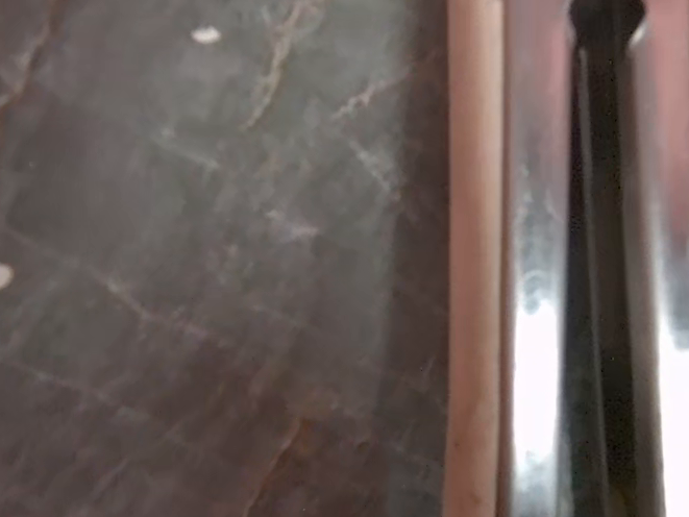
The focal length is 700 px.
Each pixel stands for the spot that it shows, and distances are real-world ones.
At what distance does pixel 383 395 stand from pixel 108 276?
3.8 centimetres

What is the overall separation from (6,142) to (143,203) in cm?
1.7

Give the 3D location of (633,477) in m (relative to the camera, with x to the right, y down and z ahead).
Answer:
(0.036, 0.026, 0.082)

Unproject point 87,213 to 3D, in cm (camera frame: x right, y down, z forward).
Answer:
(-3.1, -0.5, 9.5)

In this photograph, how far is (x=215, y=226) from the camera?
0.312ft

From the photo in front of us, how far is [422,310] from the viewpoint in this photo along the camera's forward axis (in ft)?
0.32

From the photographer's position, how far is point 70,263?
0.317 feet

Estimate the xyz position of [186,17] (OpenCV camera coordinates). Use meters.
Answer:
(-0.018, -0.027, 0.090)

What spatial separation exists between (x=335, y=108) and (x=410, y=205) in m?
0.01

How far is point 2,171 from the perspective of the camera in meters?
0.10

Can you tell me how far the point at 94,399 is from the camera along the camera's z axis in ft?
0.33

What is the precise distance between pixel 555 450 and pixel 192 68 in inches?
2.42

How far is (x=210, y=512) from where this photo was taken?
10.2 centimetres

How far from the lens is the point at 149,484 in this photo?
0.10 metres

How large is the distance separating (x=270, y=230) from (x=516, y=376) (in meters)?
0.04

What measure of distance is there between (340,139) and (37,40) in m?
0.04

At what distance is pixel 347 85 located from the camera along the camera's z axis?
9.1 centimetres

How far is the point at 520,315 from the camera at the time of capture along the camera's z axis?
0.07 meters
